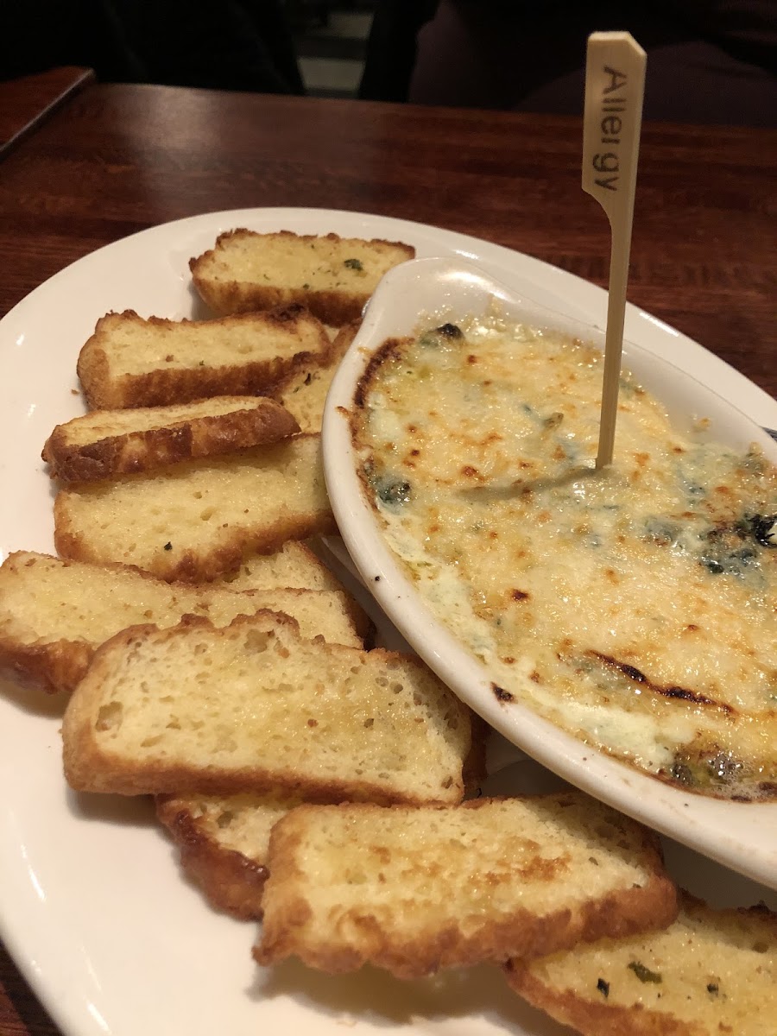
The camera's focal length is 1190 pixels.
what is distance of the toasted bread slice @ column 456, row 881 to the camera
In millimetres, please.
About 191 millimetres from the camera.
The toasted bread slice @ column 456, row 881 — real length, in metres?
Maybe 0.064 metres.
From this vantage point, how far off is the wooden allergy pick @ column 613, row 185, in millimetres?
Estimated at 212 millimetres.
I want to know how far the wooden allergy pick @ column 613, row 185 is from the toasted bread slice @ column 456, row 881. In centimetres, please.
It comes to 12.3 centimetres.
